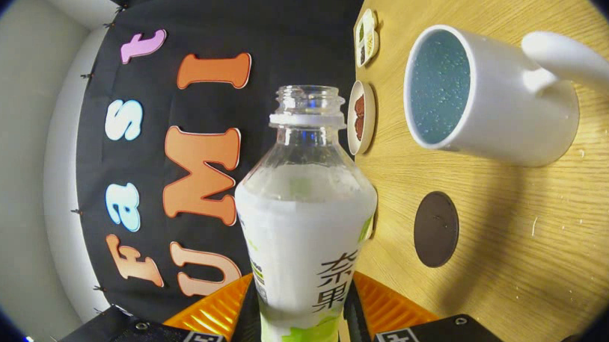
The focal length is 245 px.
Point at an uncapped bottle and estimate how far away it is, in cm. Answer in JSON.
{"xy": [305, 221], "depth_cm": 8.3}
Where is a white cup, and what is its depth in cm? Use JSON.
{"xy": [490, 97], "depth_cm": 7.3}
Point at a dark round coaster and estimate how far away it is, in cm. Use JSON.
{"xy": [436, 228], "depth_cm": 24.6}
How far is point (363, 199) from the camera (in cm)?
9.0
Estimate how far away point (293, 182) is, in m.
0.09
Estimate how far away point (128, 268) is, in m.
0.84
